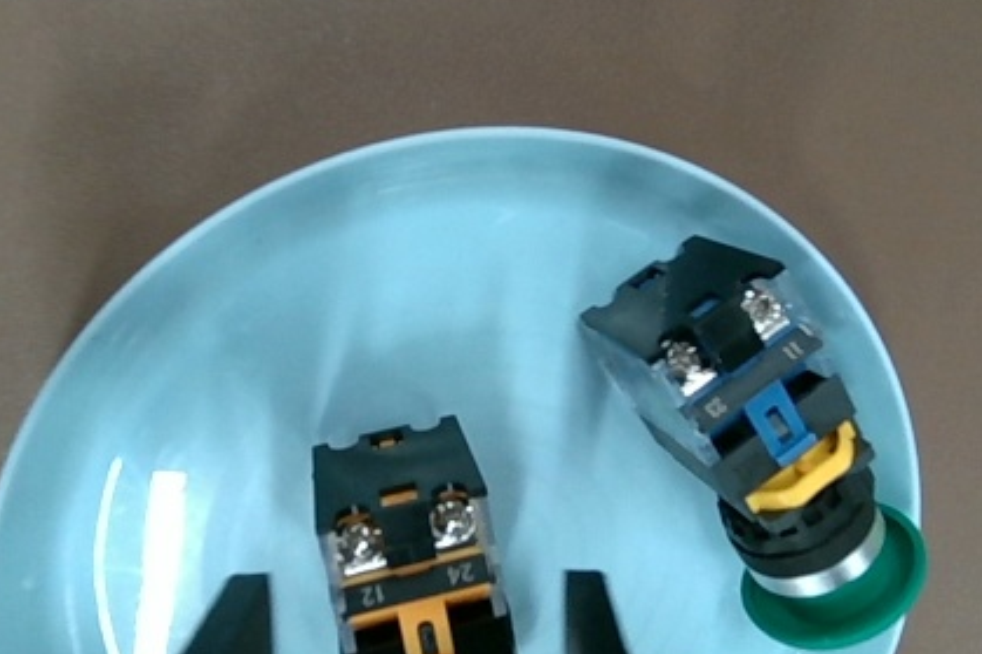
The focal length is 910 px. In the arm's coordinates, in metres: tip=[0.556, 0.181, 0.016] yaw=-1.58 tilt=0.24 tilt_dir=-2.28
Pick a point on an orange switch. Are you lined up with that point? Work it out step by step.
Orange switch: at (418, 605)
Where the gripper would land: (418, 618)
Gap right in the image ≈ -0.002 m
Gap up in the image ≈ 0.010 m
Image right, in the arm's axes = (cos(yaw), sin(yaw)) = (cos(-1.58), sin(-1.58)) = (-0.009, -1.000)
Image up, in the arm's axes = (-sin(yaw), cos(yaw)) = (1.000, -0.009)
Move = gap right * image right + gap up * image up = -0.002 * (-0.009, -1.000) + 0.010 * (1.000, -0.009) = (0.010, 0.002) m
Target = tip + move = (0.556, 0.181) + (0.010, 0.002) = (0.566, 0.183) m
Distance to move = sqrt(0.010^2 + 0.002^2) = 0.010 m
Lined up (within 0.02 m)? 0.010 < 0.02, so yes
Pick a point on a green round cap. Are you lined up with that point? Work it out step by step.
Green round cap: at (840, 603)
Where the gripper would land: (418, 618)
Gap right in the image ≈ 0.081 m
Gap up in the image ≈ -0.006 m
Image right, in the arm's axes = (cos(yaw), sin(yaw)) = (cos(-1.58), sin(-1.58)) = (-0.009, -1.000)
Image up, in the arm's axes = (-sin(yaw), cos(yaw)) = (1.000, -0.009)
Move = gap right * image right + gap up * image up = 0.081 * (-0.009, -1.000) + (-0.006) * (1.000, -0.009) = (-0.007, -0.081) m
Target = tip + move = (0.556, 0.181) + (-0.007, -0.081) = (0.549, 0.100) m
Distance to move = sqrt((-0.007)^2 + (-0.081)^2) = 0.081 m
Lined up (within 0.02 m)? 0.081 >= 0.02, so no
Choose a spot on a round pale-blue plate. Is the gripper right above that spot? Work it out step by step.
Round pale-blue plate: at (188, 404)
Where the gripper would land: (418, 618)
Gap right in the image ≈ -0.040 m
Gap up in the image ≈ 0.036 m
Image right, in the arm's axes = (cos(yaw), sin(yaw)) = (cos(-1.58), sin(-1.58)) = (-0.009, -1.000)
Image up, in the arm's axes = (-sin(yaw), cos(yaw)) = (1.000, -0.009)
Move = gap right * image right + gap up * image up = -0.040 * (-0.009, -1.000) + 0.036 * (1.000, -0.009) = (0.036, 0.040) m
Target = tip + move = (0.556, 0.181) + (0.036, 0.040) = (0.592, 0.221) m
Distance to move = sqrt(0.036^2 + 0.040^2) = 0.054 m
Lined up (within 0.02 m)? 0.054 >= 0.02, so no
